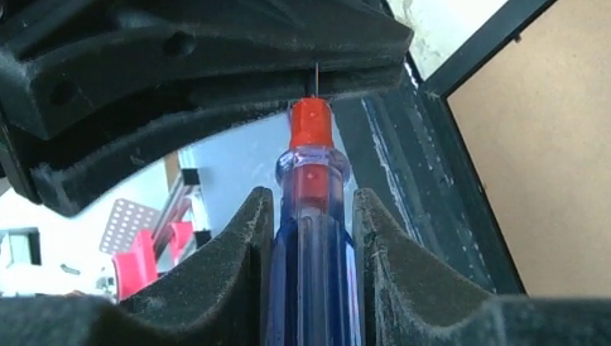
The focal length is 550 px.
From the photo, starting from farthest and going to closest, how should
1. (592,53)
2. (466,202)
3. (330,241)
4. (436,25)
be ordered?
(436,25), (466,202), (592,53), (330,241)

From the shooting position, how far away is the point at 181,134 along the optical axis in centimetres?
17.4

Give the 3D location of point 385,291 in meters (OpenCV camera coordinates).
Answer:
(0.012, 0.017, 0.080)

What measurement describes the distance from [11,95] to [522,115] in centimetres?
26.5

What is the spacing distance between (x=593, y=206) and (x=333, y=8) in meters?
0.18

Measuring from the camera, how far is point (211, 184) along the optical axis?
2.781 feet

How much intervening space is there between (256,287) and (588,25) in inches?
10.10

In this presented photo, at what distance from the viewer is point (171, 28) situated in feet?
0.49

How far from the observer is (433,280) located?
0.08m

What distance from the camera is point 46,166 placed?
15.3cm

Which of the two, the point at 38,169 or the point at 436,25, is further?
the point at 436,25

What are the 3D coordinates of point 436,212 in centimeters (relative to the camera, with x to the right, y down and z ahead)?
(9.7, 2.9, 40.5)

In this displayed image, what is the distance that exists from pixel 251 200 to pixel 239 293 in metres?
0.05

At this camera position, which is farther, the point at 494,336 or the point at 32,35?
the point at 32,35

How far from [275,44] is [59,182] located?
0.237 feet

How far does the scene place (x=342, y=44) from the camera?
17.1 centimetres

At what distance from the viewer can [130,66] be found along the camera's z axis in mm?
144

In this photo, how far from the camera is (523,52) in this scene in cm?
30.5

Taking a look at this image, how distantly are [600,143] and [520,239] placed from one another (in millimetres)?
76

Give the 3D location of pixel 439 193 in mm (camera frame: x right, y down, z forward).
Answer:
(98, 15, 400)

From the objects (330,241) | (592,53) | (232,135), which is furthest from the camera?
(232,135)

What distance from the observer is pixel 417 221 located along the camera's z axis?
0.42 metres

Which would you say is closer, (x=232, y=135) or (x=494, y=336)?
(x=494, y=336)
